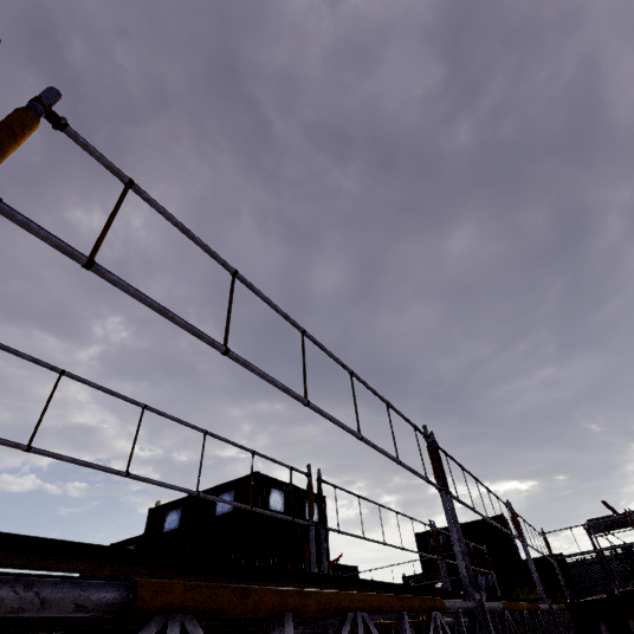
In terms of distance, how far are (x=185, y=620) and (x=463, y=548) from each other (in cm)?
308

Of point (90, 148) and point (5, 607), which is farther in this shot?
point (90, 148)

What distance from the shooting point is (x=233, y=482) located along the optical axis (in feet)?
50.6

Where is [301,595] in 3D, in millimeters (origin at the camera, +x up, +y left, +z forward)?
(-1018, 52, 1415)

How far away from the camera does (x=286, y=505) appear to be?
15.7 m

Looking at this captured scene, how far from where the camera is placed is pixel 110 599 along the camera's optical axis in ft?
3.02

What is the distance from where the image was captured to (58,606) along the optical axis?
2.76 ft

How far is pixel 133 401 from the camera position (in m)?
2.90

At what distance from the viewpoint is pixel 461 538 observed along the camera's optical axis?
11.1ft

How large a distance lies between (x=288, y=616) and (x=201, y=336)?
105cm

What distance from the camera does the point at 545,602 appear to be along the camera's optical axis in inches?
218

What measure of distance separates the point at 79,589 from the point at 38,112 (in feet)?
4.69

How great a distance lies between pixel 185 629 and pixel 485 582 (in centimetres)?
2777

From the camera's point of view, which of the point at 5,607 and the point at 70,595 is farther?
the point at 70,595

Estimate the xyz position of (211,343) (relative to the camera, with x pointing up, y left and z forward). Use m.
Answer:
(-0.11, 0.43, 1.61)

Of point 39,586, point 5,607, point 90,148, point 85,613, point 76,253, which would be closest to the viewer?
point 5,607

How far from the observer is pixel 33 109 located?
1318 millimetres

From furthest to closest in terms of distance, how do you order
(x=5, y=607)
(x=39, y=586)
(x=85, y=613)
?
(x=85, y=613)
(x=39, y=586)
(x=5, y=607)

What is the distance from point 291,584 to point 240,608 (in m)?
0.56

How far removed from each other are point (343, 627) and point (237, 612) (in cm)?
64

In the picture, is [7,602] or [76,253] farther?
[76,253]

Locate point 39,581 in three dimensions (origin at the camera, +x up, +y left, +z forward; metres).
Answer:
(-0.55, 0.57, 0.83)

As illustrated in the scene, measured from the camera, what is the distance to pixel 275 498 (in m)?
15.2
